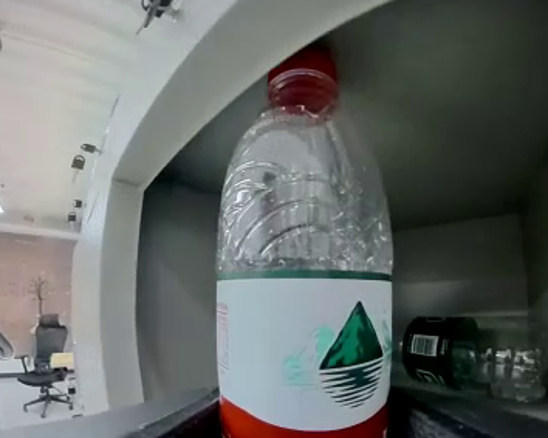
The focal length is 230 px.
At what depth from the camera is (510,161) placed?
154 mm

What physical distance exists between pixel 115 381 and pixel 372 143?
25.0 centimetres

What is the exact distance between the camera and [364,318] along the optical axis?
6.4cm

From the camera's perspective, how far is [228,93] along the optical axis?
3.87 inches

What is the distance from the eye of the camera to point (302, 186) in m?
0.080

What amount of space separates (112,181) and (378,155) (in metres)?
0.207

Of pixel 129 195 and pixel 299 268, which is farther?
pixel 129 195

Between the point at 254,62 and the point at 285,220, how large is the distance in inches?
2.42

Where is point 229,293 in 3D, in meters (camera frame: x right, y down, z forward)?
(-0.016, 0.025, 0.077)

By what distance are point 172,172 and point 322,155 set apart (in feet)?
0.555

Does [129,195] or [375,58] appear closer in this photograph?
[375,58]

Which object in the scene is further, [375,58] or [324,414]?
[375,58]

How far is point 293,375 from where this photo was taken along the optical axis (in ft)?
0.188

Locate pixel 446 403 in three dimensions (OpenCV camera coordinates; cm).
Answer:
(5.8, 6.1, 5.0)

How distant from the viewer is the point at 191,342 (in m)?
0.185

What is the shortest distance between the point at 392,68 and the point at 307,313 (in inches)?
4.89

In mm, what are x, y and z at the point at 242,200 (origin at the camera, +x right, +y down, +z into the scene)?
(-12, -7, 88)

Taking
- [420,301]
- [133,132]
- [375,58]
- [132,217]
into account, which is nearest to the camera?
[375,58]

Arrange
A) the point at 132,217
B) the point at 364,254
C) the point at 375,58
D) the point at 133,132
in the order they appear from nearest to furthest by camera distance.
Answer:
the point at 364,254 < the point at 375,58 < the point at 133,132 < the point at 132,217

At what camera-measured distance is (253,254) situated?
0.251 ft

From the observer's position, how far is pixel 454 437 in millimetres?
35

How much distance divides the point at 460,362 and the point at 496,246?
19.8 cm

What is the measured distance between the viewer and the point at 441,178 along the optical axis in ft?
0.667
